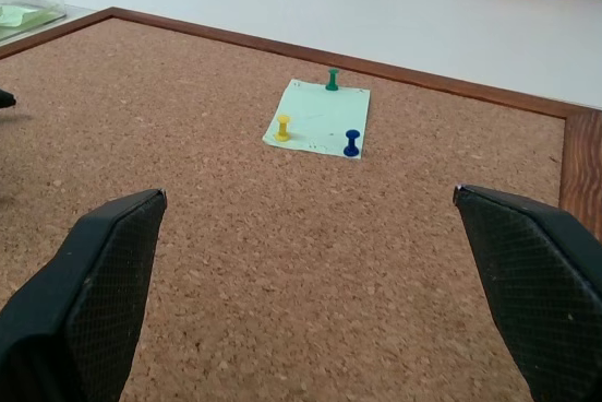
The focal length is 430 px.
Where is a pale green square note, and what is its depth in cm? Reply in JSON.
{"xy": [320, 117], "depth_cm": 24.4}
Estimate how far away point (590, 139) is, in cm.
22.8
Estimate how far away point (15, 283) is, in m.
0.152
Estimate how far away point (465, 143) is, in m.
0.224
